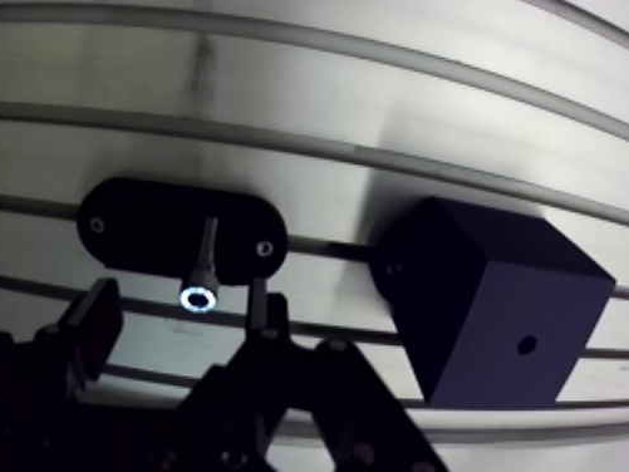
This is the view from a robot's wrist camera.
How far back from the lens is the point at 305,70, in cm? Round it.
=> ~21 centimetres
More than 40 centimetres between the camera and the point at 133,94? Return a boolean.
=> false
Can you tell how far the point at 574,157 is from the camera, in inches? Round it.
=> ~9 inches
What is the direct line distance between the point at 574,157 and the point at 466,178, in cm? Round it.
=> ~7 centimetres
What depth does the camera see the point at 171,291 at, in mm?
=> ~245 millimetres
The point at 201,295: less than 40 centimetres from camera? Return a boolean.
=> true
